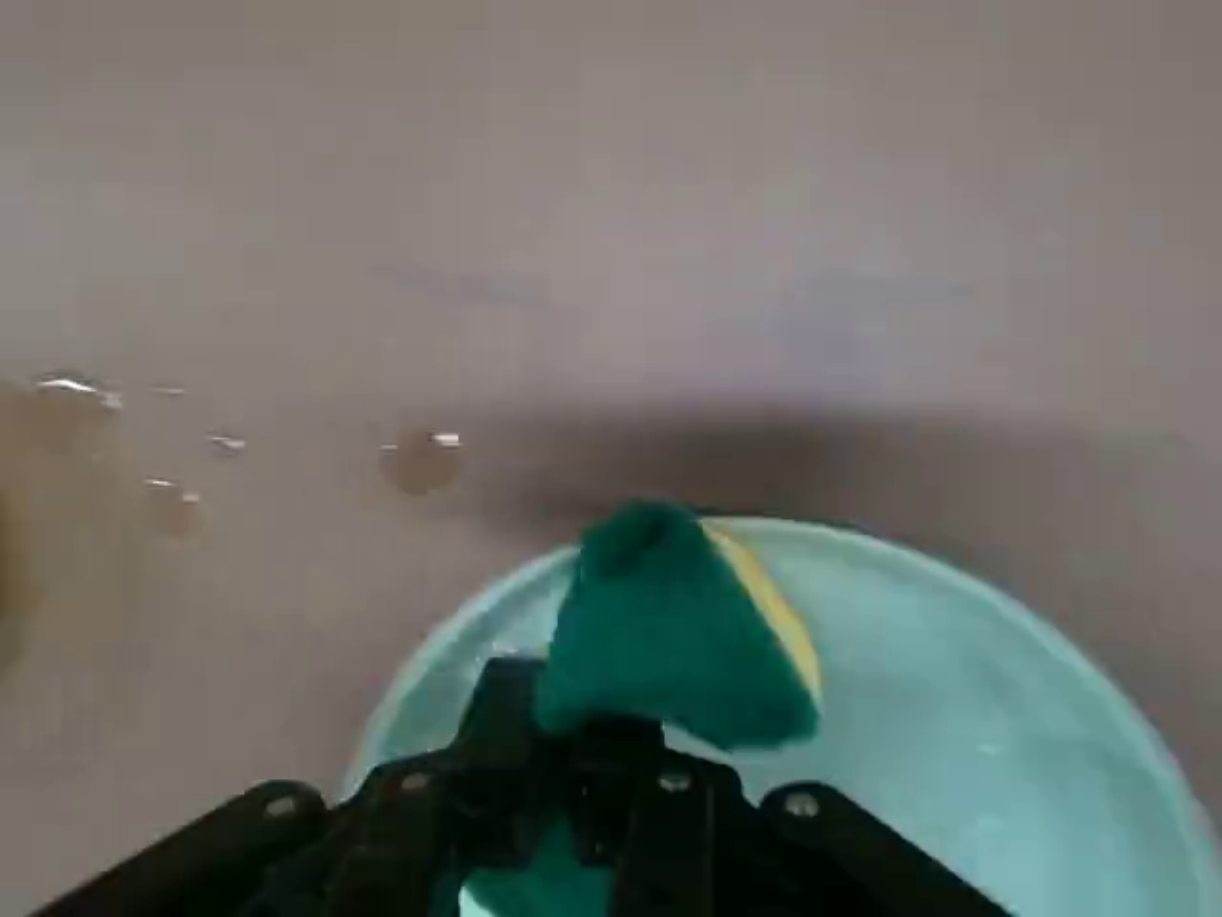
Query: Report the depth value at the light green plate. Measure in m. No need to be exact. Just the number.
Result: 0.16
